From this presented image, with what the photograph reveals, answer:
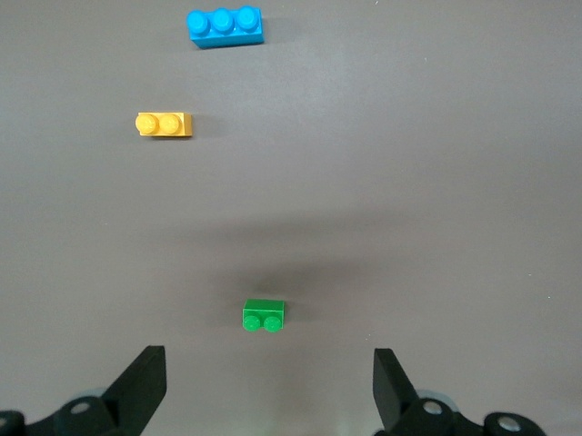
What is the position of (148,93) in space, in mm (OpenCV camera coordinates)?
(-210, -186, 506)

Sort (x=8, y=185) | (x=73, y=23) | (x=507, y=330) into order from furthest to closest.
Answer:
(x=507, y=330) > (x=8, y=185) > (x=73, y=23)

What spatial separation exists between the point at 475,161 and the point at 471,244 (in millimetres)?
131

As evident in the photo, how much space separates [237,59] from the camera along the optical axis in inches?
19.53

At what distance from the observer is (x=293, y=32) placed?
48.8cm

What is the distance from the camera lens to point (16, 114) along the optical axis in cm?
51.1

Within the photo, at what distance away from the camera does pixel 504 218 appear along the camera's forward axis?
54.5cm

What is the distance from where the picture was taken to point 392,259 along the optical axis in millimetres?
560

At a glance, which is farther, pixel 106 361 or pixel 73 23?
pixel 106 361

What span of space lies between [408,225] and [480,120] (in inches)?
7.29

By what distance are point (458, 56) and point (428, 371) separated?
1.664 feet

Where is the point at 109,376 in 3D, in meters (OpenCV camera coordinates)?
(-0.322, 0.270, 0.610)

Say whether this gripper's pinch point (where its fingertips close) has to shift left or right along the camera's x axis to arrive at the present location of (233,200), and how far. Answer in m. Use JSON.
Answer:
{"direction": "left", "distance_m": 0.082}

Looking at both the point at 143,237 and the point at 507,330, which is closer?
the point at 143,237

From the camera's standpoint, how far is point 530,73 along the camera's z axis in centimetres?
49.9

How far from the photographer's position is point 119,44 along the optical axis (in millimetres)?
491

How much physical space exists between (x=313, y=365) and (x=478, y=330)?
0.937 ft

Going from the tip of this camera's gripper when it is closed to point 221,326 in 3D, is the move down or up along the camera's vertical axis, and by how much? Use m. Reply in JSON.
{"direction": "down", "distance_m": 0.113}

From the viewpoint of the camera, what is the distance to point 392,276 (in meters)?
0.567

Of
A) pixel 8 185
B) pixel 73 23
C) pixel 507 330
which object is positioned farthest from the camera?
pixel 507 330

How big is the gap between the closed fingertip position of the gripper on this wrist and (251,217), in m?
0.391

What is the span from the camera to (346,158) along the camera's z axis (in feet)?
1.723

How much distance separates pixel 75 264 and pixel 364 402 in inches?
21.38

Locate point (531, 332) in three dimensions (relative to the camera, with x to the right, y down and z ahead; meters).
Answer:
(0.401, 0.188, 0.590)

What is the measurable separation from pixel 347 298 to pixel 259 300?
0.471 feet

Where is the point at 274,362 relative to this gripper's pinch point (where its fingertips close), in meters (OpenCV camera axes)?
(-0.023, 0.180, 0.439)
